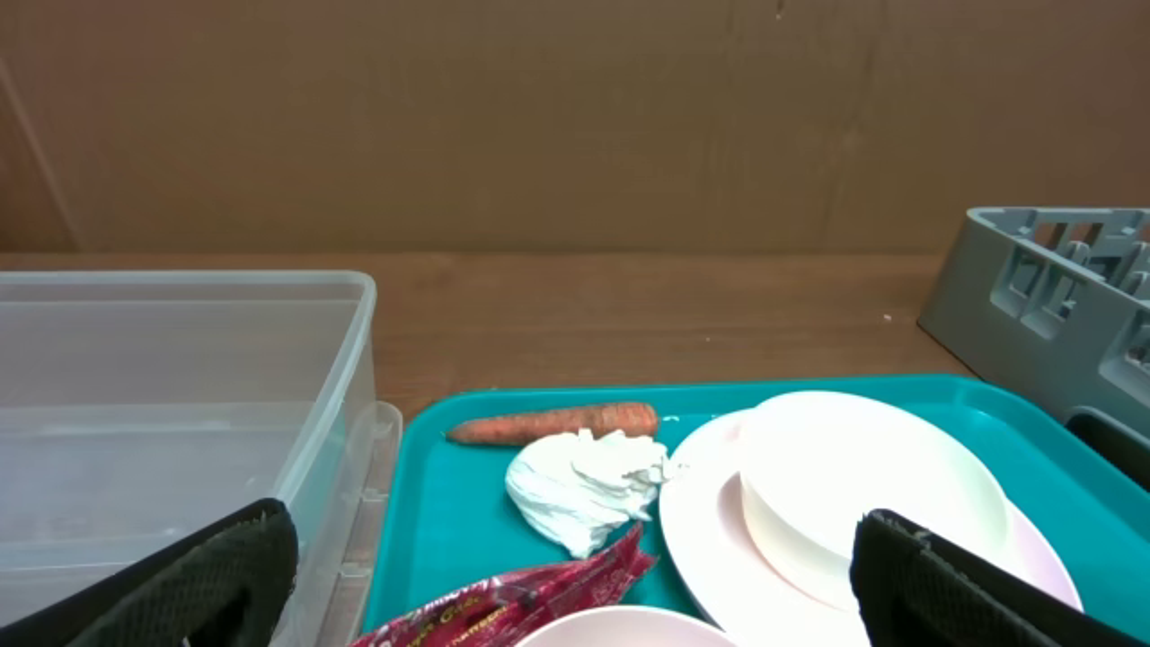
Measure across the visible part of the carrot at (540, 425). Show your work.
Physical size ≈ 12.4 cm
Edge pixels: (449, 432), (655, 418)
Size in the image = √((655 - 449)² + (432 - 418)²) = 206 px
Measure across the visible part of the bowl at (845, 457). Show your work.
Physical size ≈ 11.8 cm
Edge pixels: (747, 520), (980, 462)
Size in the image = √((980 - 747)² + (520 - 462)²) = 240 px
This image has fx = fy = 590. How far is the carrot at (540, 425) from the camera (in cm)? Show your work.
Distance = focal length · physical size / size in the image = 590 · 12.4 / 206 = 35.5 cm
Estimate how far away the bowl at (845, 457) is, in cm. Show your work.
Distance = focal length · physical size / size in the image = 590 · 11.8 / 240 = 29.0 cm
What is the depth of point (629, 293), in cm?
54.1
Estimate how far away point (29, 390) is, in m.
0.348
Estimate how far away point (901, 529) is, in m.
0.084
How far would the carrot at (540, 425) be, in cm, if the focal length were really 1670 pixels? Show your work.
Distance = focal length · physical size / size in the image = 1670 · 12.4 / 206 = 100.5 cm
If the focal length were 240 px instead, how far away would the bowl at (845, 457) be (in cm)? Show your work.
Distance = focal length · physical size / size in the image = 240 · 11.8 / 240 = 11.8 cm
